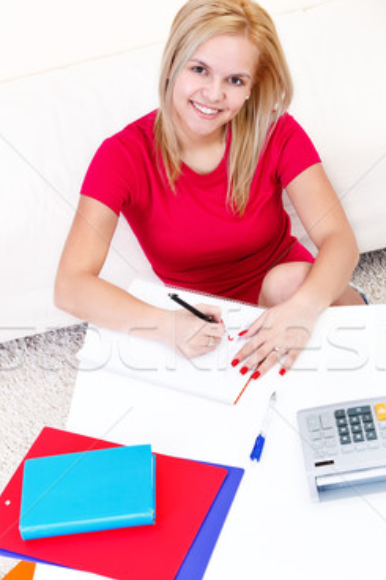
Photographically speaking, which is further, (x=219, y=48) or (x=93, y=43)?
(x=93, y=43)

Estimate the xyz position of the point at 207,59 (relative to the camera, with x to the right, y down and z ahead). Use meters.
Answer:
(0.02, -0.35, 1.41)

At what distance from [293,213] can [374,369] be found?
0.68 meters

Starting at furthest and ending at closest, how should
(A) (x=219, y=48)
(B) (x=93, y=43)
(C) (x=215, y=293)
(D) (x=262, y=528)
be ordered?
(B) (x=93, y=43), (C) (x=215, y=293), (A) (x=219, y=48), (D) (x=262, y=528)

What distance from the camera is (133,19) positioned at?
6.96 ft

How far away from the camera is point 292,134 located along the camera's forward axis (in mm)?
1601

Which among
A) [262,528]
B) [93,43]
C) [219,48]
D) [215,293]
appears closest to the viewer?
[262,528]

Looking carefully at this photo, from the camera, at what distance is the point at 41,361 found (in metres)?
2.05

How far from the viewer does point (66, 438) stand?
1.27m

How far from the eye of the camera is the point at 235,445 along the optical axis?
125cm

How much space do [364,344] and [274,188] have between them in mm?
415

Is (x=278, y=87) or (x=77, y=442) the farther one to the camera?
(x=278, y=87)

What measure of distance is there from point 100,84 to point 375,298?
2.52ft

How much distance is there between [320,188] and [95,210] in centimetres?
39

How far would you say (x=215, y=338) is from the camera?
137cm

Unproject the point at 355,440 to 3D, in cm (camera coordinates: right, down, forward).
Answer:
(21, 19, 116)

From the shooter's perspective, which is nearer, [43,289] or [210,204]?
[210,204]

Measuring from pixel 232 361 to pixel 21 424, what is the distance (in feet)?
2.39

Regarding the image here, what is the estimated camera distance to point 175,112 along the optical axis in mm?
1534

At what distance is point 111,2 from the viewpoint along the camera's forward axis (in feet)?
6.87

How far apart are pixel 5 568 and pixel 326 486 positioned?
77 cm

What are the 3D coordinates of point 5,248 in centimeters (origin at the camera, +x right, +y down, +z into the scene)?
(-38, -8, 184)

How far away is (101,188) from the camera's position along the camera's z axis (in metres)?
1.55
